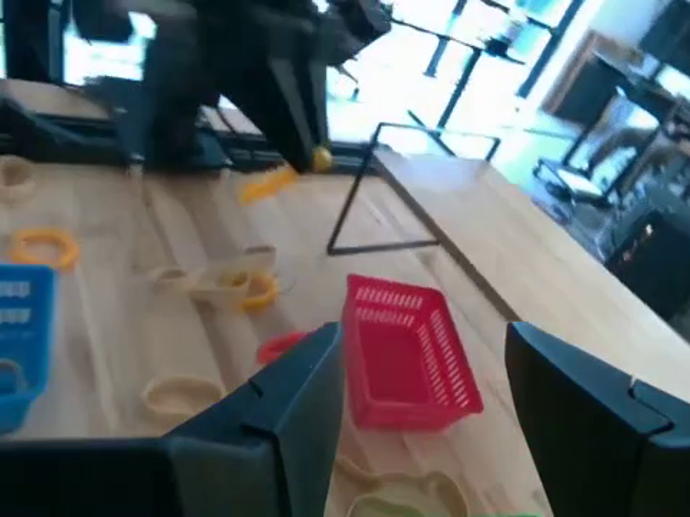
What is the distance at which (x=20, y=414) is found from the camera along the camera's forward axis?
31.0 centimetres

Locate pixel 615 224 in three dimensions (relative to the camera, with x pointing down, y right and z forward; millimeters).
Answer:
(-228, 1819, 2949)

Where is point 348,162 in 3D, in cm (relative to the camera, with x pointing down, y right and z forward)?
(-15.8, 0.8, 77.1)

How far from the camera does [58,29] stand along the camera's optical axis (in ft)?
2.886

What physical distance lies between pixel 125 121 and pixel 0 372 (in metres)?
0.368

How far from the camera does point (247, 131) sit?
2.363 ft

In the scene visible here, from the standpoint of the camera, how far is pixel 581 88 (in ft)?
12.118

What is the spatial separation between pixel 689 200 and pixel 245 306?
3.537 m

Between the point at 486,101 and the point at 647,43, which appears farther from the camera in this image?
the point at 486,101

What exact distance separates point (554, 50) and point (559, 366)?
14.585 feet

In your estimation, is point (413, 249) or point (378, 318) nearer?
point (378, 318)

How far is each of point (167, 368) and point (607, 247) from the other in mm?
3179

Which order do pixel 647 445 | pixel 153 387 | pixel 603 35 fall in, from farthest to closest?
pixel 603 35 > pixel 153 387 > pixel 647 445

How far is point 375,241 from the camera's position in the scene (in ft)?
2.128

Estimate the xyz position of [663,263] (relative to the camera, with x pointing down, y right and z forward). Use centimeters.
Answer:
(3.1, 193.3, 263.2)

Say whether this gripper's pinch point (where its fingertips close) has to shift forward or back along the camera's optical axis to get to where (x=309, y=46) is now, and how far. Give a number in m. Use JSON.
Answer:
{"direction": "forward", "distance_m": 0.147}

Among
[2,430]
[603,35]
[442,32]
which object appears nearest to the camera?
[2,430]

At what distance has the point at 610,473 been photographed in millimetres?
63

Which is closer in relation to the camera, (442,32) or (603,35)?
(442,32)

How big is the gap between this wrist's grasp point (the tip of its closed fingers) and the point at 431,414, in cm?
31.5

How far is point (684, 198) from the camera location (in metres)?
2.961

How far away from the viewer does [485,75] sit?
348.5 centimetres

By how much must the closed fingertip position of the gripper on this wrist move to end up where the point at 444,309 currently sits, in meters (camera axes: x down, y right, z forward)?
(0.036, 0.086, 0.382)

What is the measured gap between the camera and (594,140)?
3488 mm

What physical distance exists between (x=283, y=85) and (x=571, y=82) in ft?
13.958

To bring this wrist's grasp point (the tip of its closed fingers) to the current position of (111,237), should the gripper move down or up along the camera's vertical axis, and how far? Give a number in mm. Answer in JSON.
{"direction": "up", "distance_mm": 39}

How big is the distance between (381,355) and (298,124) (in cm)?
30.2
